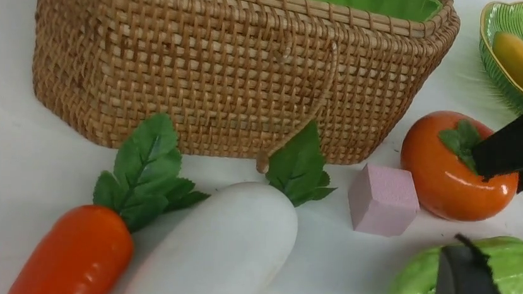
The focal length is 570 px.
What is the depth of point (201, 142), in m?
0.37
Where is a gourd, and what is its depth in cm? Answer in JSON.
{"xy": [518, 265], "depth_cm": 35.4}
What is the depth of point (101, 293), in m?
0.27
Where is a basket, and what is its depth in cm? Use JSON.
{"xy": [246, 58], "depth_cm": 32.9}
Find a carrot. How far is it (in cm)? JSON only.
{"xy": [78, 262], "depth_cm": 26.3}
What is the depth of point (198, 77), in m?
0.33
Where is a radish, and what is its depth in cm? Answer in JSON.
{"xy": [204, 276], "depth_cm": 27.2}
